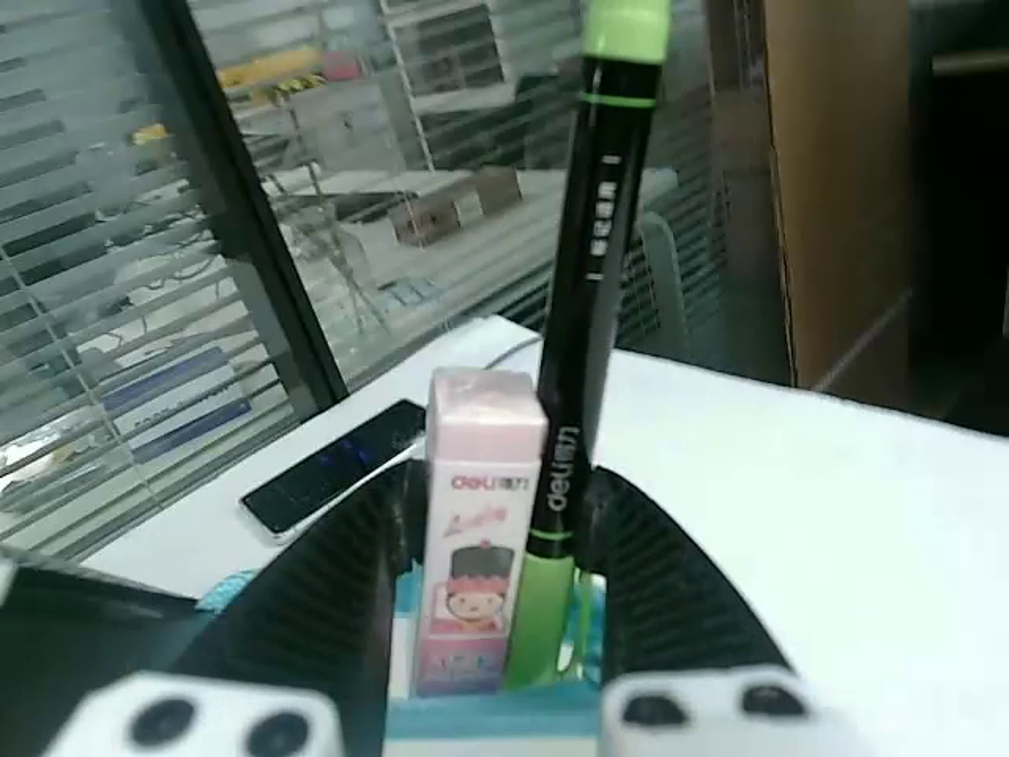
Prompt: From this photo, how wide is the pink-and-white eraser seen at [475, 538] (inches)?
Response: roughly 0.7 inches

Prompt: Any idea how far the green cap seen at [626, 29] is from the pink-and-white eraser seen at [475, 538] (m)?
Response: roughly 0.087 metres

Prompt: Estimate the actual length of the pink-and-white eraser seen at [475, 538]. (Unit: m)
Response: roughly 0.065 metres

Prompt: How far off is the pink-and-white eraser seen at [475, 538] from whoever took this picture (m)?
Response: roughly 0.130 metres

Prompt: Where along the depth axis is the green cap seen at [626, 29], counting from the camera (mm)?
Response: roughly 102 millimetres

